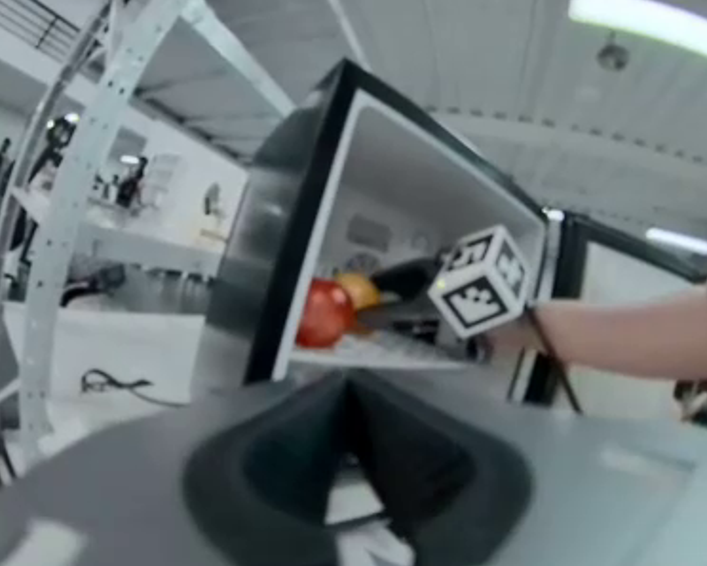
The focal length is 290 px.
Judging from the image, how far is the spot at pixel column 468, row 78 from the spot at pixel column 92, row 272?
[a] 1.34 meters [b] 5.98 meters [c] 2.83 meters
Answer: [c]
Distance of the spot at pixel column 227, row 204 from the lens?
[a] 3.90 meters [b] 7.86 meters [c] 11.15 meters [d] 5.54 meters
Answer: [a]
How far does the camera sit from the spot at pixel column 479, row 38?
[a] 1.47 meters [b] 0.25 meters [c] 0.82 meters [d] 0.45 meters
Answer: [a]
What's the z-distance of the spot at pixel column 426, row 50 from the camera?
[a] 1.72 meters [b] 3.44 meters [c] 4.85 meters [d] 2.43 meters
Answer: [a]
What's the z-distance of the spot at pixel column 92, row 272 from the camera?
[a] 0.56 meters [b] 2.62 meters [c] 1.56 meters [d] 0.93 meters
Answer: [d]
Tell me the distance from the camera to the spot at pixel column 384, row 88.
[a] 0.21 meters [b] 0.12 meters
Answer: [a]
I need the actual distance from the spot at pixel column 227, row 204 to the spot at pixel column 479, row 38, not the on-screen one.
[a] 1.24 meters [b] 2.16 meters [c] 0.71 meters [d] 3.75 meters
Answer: [d]
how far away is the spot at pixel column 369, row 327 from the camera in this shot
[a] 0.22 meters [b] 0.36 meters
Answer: [b]
